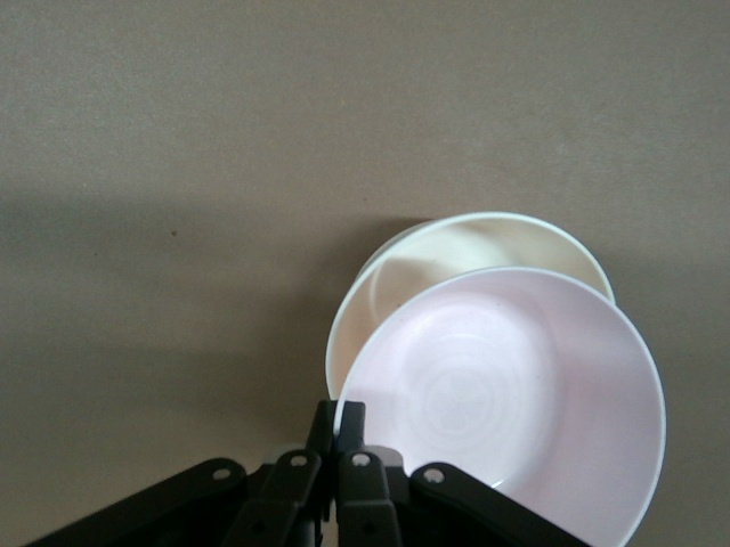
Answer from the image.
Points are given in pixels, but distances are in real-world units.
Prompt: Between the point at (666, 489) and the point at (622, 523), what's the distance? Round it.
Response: 13 cm

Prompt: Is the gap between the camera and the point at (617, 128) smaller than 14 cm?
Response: no

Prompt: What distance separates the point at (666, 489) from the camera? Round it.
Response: 25 cm

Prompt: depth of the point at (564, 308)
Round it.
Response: 16 cm

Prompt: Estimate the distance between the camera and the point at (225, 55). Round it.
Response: 19 cm

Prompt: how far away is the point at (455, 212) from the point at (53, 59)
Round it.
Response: 19 cm

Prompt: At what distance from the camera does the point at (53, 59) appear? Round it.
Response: 19 cm

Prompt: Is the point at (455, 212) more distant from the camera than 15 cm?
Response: yes

